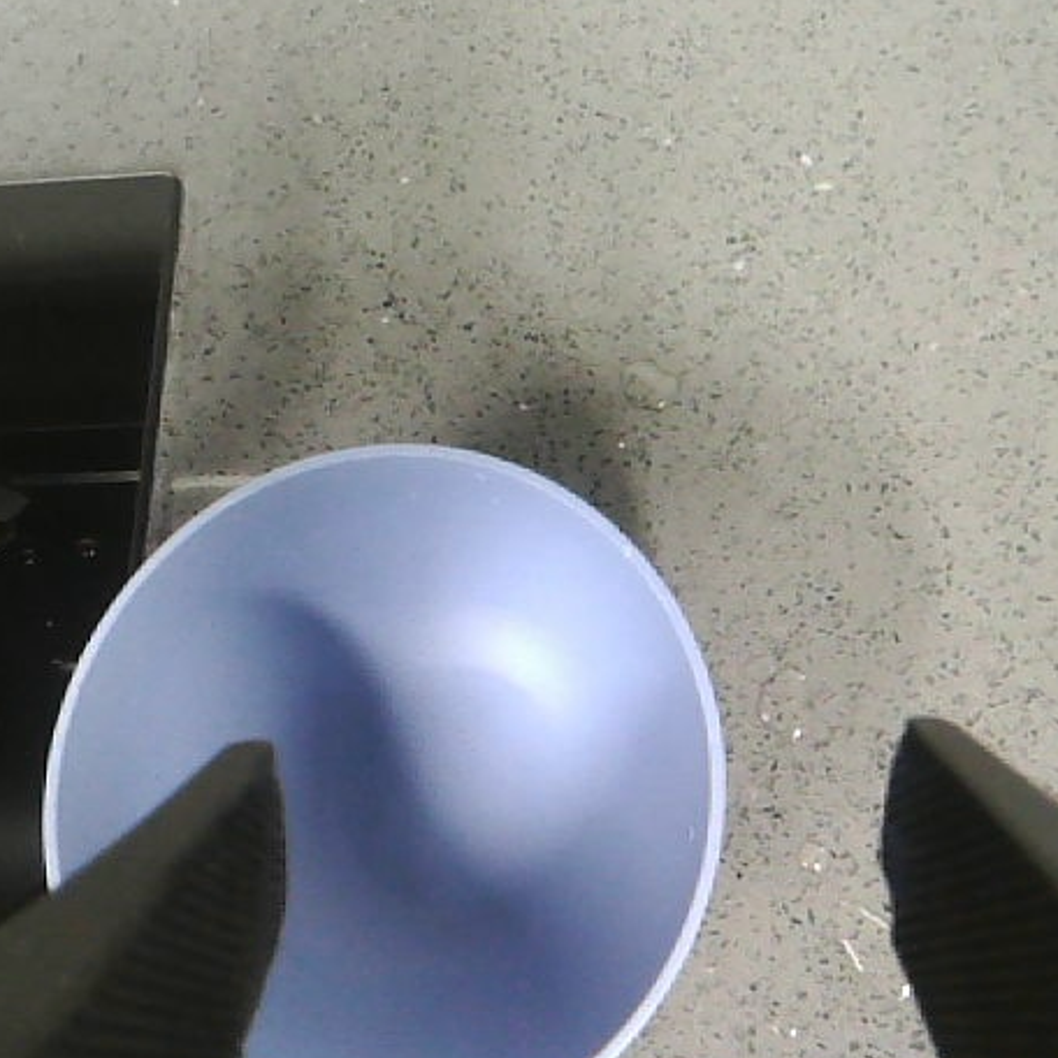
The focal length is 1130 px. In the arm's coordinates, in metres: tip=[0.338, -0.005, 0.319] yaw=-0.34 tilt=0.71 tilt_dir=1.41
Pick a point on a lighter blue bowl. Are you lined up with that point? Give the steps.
Lighter blue bowl: at (472, 674)
Where the gripper would land, going straight down: (687, 856)
Offset right in the picture ~ -0.061 m
Offset up in the picture ~ 0.052 m
Picture right, in the arm's axes = (cos(yaw), sin(yaw)) = (cos(-0.34), sin(-0.34)) = (0.943, -0.333)
Picture up, in the arm's axes = (-sin(yaw), cos(yaw)) = (0.333, 0.943)
Move = offset right * picture right + offset up * picture up = -0.061 * (0.943, -0.333) + 0.052 * (0.333, 0.943) = (-0.040, 0.069) m
New position = tip + move = (0.338, -0.005) + (-0.040, 0.069) = (0.298, 0.064) m
Length of the move = sqrt((-0.040)**2 + 0.069**2) = 0.080 m
Lined up (within 0.02 m)? 0.080 >= 0.02, so no
